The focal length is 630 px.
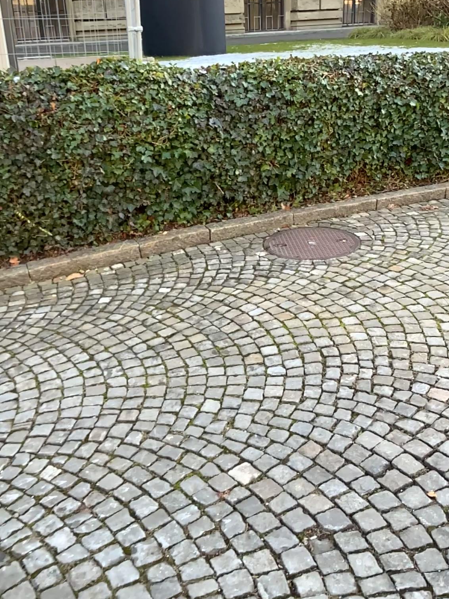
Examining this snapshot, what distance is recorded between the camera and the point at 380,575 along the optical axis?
6.77 ft

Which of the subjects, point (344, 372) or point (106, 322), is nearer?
point (344, 372)

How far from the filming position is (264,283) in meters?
4.25

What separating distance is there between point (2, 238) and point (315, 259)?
2319 millimetres

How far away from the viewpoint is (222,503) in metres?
2.41

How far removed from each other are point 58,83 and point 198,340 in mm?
2392

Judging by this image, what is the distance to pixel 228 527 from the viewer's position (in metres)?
2.30

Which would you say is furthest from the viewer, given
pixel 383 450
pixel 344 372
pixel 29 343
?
pixel 29 343

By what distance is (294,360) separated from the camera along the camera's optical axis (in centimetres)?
332

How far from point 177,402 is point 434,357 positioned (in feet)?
4.31

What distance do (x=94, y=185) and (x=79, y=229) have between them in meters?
0.37

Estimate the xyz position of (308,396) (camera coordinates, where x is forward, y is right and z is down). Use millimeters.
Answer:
(3019, 400, 457)

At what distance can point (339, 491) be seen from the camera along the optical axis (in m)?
2.42

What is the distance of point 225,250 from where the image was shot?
484 cm

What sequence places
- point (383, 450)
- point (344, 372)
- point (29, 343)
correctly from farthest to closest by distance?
1. point (29, 343)
2. point (344, 372)
3. point (383, 450)

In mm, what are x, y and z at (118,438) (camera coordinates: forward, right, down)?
(2843, -469, 612)

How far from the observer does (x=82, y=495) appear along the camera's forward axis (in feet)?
8.25

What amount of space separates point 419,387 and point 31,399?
188cm

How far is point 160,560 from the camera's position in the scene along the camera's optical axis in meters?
2.18

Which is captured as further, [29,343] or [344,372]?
[29,343]

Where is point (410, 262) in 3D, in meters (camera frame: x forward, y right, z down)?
(4.41, 1.30, -0.26)

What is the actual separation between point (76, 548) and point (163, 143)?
337 centimetres
